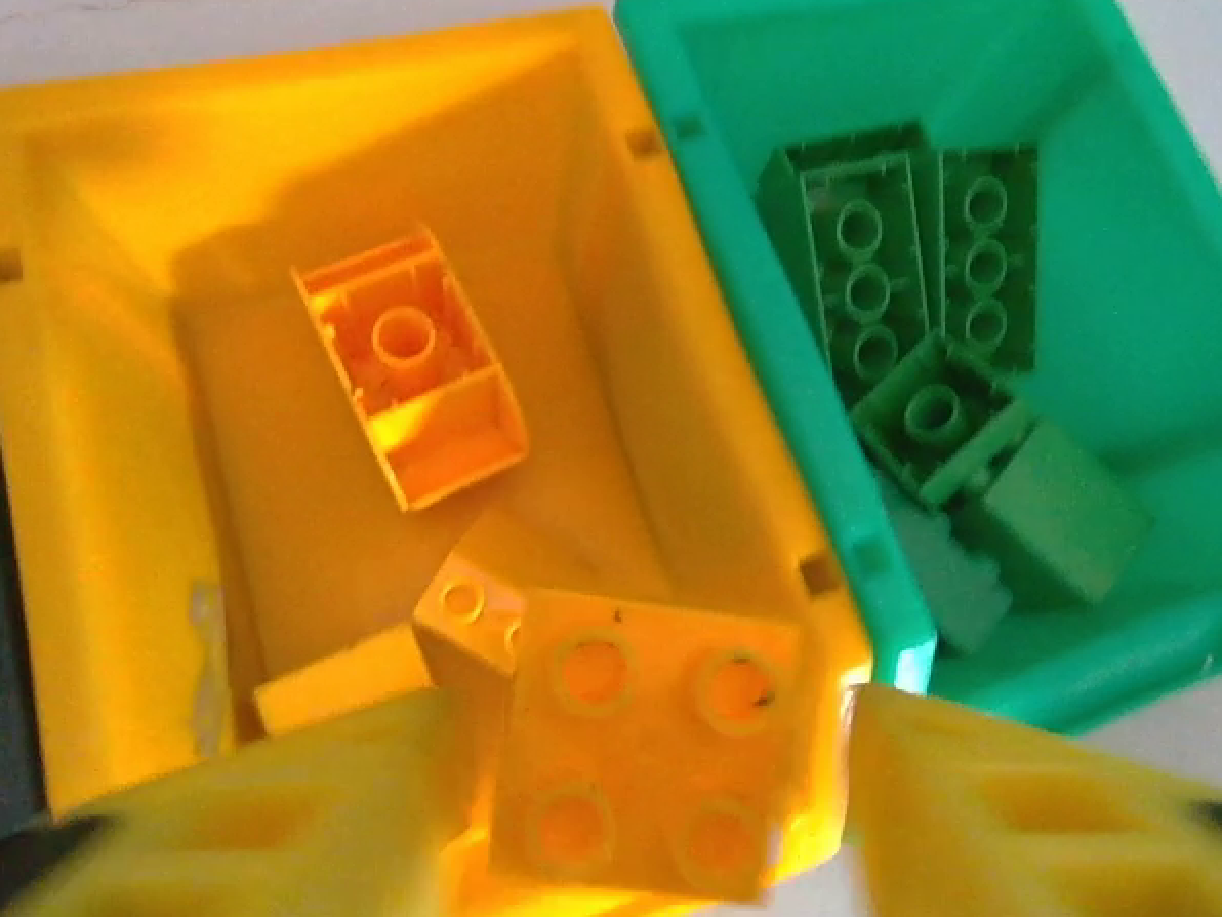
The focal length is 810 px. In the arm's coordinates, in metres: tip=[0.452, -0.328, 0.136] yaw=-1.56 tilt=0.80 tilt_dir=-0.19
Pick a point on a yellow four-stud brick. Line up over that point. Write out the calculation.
Yellow four-stud brick: at (646, 758)
Going straight down, the gripper lands at: (650, 727)
Offset right in the image ≈ -0.002 m
Offset up in the image ≈ -0.002 m
Image right, in the arm's axes = (cos(yaw), sin(yaw)) = (cos(-1.56), sin(-1.56)) = (0.011, -1.000)
Image up, in the arm's axes = (-sin(yaw), cos(yaw)) = (1.000, 0.011)
Move = offset right * image right + offset up * image up = -0.002 * (0.011, -1.000) + (-0.002) * (1.000, 0.011) = (-0.002, 0.002) m
New position = tip + move = (0.452, -0.328) + (-0.002, 0.002) = (0.450, -0.326) m
Distance to move = sqrt((-0.002)^2 + 0.002^2) = 0.003 m
Lined up before the move (within 0.02 m)? 0.003 < 0.02, so yes
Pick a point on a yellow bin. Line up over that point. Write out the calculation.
Yellow bin: at (103, 450)
Going straight down, the gripper lands at: (650, 727)
Offset right in the image ≈ -0.083 m
Offset up in the image ≈ 0.043 m
Image right, in the arm's axes = (cos(yaw), sin(yaw)) = (cos(-1.56), sin(-1.56)) = (0.011, -1.000)
Image up, in the arm's axes = (-sin(yaw), cos(yaw)) = (1.000, 0.011)
Move = offset right * image right + offset up * image up = -0.083 * (0.011, -1.000) + 0.043 * (1.000, 0.011) = (0.042, 0.083) m
New position = tip + move = (0.452, -0.328) + (0.042, 0.083) = (0.494, -0.245) m
Distance to move = sqrt(0.042^2 + 0.083^2) = 0.093 m
Lined up before the move (within 0.02 m)? 0.093 >= 0.02, so no
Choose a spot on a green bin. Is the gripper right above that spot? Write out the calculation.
Green bin: at (1149, 245)
Going straight down, the gripper lands at: (650, 727)
Offset right in the image ≈ 0.129 m
Offset up in the image ≈ 0.103 m
Image right, in the arm's axes = (cos(yaw), sin(yaw)) = (cos(-1.56), sin(-1.56)) = (0.011, -1.000)
Image up, in the arm's axes = (-sin(yaw), cos(yaw)) = (1.000, 0.011)
Move = offset right * image right + offset up * image up = 0.129 * (0.011, -1.000) + 0.103 * (1.000, 0.011) = (0.104, -0.128) m
New position = tip + move = (0.452, -0.328) + (0.104, -0.128) = (0.556, -0.456) m
Distance to move = sqrt(0.104^2 + (-0.128)^2) = 0.165 m
Lined up (within 0.02 m)? 0.165 >= 0.02, so no
